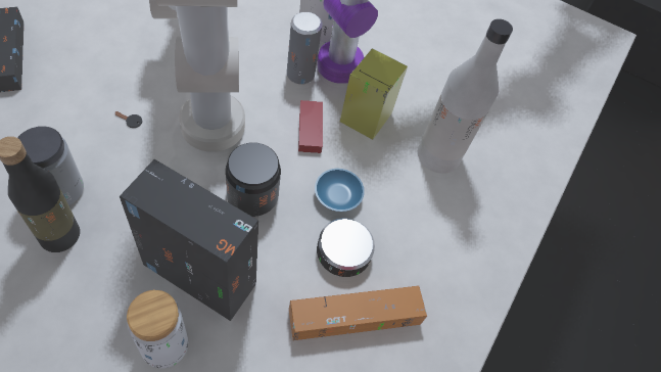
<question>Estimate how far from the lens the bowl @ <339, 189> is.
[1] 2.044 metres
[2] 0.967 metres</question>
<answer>[2]</answer>
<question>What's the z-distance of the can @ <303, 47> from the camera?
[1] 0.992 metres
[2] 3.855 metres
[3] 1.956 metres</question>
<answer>[1]</answer>
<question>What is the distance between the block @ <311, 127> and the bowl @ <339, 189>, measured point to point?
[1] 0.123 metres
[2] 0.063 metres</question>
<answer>[1]</answer>
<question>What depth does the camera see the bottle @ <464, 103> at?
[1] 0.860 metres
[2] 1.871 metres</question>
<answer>[1]</answer>
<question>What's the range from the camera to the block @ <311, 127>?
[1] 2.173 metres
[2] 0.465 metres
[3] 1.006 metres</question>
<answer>[3]</answer>
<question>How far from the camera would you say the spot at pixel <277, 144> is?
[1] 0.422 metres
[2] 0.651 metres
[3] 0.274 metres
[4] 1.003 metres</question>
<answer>[4]</answer>
